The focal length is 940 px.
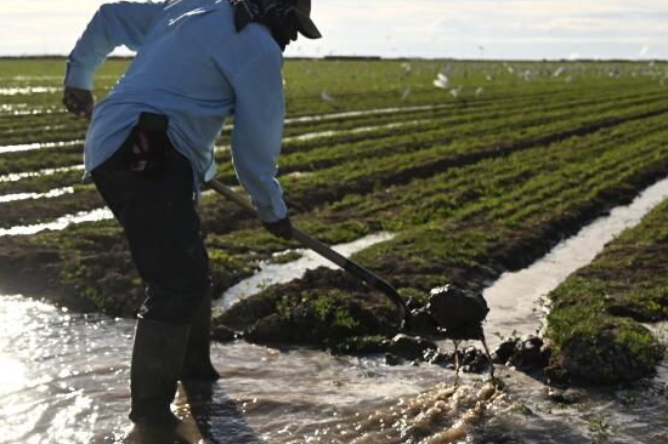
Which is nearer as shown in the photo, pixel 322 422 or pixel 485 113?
pixel 322 422

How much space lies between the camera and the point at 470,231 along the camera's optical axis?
43.9ft

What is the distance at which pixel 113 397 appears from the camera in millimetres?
6896

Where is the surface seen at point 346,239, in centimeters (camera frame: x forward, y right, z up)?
(1340, 18, -25)

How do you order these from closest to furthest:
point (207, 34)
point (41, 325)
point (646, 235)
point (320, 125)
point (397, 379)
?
point (207, 34), point (397, 379), point (41, 325), point (646, 235), point (320, 125)

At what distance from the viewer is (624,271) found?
11.4 metres

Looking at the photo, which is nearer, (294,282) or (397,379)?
(397,379)

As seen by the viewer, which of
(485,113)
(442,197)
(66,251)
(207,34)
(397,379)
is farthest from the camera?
(485,113)

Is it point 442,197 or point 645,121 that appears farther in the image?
point 645,121

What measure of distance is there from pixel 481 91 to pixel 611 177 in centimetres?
3492

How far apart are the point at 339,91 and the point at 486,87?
45.6 ft

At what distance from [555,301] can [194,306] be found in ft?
16.6

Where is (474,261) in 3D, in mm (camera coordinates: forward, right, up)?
(11678, 1740, -490)

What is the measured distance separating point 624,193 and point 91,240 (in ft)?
36.0

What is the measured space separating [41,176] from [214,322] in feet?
37.6

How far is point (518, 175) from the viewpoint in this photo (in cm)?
1975

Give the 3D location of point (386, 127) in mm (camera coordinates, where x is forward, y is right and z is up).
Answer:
(30624, 1712, 3038)

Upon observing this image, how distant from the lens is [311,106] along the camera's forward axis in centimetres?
4055

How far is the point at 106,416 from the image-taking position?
6.51 meters

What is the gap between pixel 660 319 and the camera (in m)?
9.49

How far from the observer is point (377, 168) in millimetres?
20108

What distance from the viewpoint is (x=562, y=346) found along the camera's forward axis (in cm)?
775

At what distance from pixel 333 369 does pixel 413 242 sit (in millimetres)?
4906
